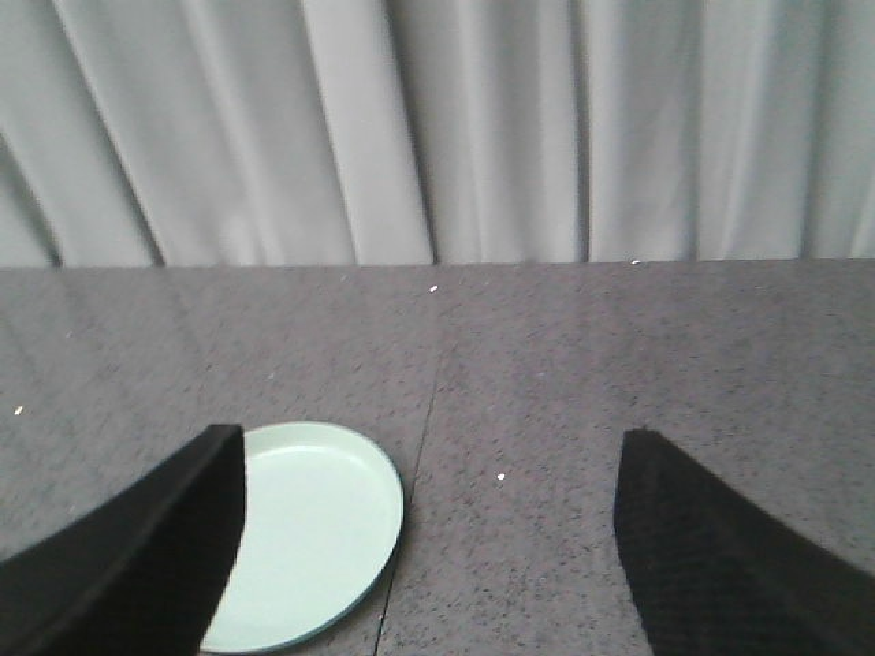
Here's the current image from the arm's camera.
- My fingers vs the plate: how far apart, left to right (m)?
- 0.079 m left.
- how far is the plate off the gripper line vertically in the hand cam
[m]
- 0.243 m down.
- How far does the arm still need to advance before the fingertips are even with the plate (m)?
- 0.328 m.
